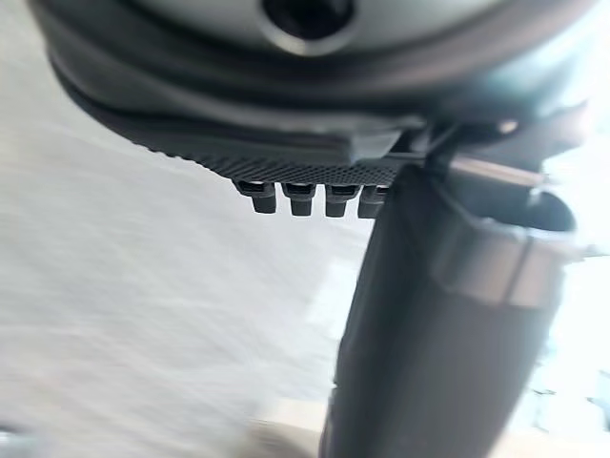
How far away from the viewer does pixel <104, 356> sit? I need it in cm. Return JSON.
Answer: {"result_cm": 52.6}
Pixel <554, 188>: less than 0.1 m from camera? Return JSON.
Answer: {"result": true}
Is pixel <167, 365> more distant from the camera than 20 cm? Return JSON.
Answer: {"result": true}
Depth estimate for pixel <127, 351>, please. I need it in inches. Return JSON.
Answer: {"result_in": 21.7}
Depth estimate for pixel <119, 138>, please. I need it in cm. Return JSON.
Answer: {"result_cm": 62.5}
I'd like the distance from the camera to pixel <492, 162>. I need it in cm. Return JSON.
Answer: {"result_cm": 4.7}
